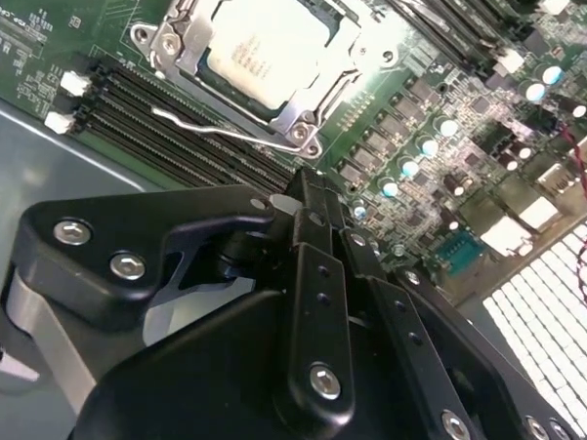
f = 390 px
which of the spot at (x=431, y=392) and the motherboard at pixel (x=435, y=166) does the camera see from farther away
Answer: the motherboard at pixel (x=435, y=166)
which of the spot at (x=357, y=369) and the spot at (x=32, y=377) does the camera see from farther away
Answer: the spot at (x=32, y=377)
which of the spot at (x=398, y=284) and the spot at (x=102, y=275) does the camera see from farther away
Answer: the spot at (x=398, y=284)
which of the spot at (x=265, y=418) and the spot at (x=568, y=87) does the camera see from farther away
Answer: the spot at (x=568, y=87)
